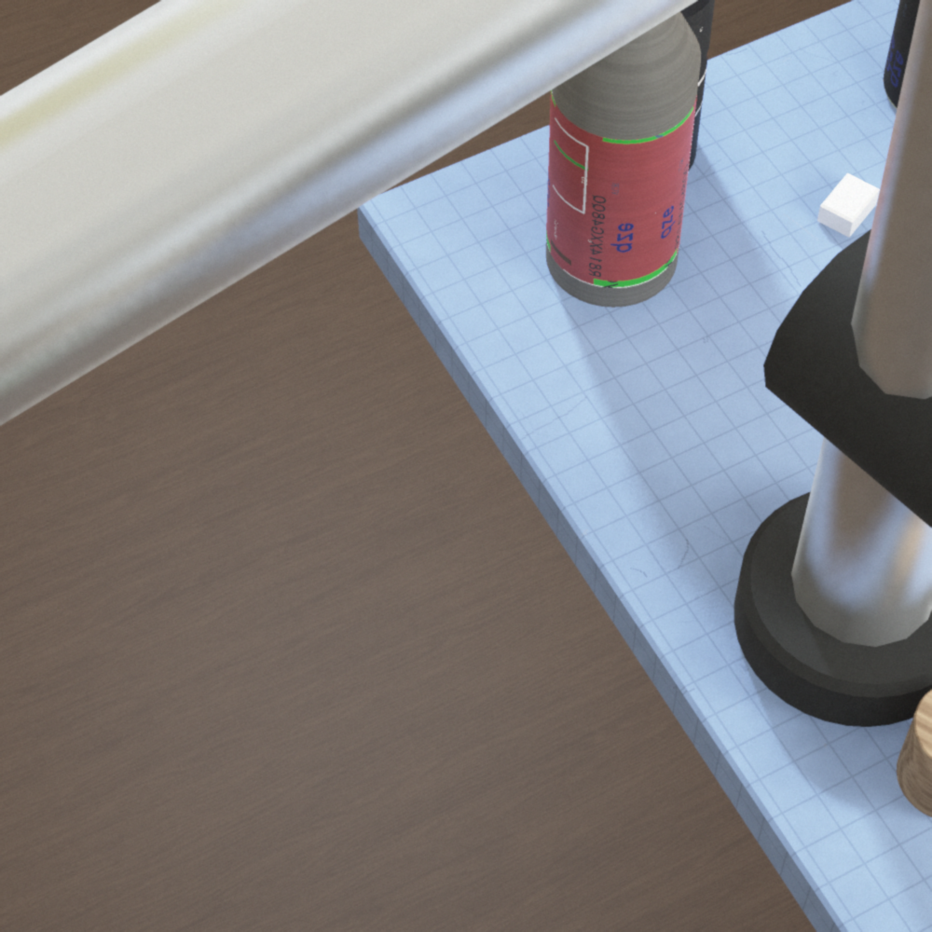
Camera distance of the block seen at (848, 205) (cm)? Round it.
101

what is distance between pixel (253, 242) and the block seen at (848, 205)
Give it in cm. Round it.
62

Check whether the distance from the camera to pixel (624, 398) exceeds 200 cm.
no

